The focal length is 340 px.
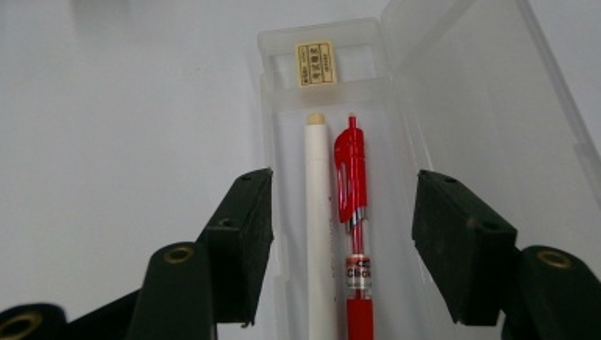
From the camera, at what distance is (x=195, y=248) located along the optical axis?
2.76 inches

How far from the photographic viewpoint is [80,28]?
0.238 meters

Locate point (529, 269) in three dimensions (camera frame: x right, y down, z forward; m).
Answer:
(0.042, 0.018, 0.061)

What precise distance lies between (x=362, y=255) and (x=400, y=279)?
0.079ft

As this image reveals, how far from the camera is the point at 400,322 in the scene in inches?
6.10

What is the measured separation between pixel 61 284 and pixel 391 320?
0.547 ft

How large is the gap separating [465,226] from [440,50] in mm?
115

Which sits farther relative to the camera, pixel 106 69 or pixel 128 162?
pixel 106 69

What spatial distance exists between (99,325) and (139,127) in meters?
0.166

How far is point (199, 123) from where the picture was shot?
203 mm

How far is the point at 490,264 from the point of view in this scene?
0.218ft

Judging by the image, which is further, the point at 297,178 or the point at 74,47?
the point at 74,47

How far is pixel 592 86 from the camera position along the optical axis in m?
0.187

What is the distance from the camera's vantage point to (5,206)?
19.5 cm

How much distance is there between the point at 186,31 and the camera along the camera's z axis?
9.01 inches

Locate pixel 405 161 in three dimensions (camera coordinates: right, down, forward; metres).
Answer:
(0.057, -0.005, 0.182)

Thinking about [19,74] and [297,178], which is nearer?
[297,178]
